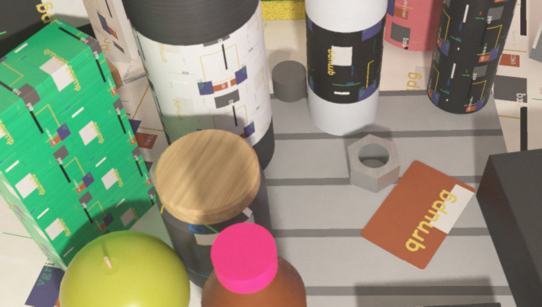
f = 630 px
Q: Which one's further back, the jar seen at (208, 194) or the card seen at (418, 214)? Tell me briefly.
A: The card is the more distant one.
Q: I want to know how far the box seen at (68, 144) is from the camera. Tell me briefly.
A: Somewhere near 393 millimetres.
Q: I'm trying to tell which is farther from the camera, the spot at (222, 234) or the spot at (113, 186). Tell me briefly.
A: The spot at (113, 186).
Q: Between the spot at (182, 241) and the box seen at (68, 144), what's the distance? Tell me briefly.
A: approx 94 millimetres
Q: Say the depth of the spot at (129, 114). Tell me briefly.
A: About 569 millimetres from the camera.
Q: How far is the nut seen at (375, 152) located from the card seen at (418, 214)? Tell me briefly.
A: About 62 millimetres, straight-line.
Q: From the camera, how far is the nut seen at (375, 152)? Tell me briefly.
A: Depth: 511 millimetres.
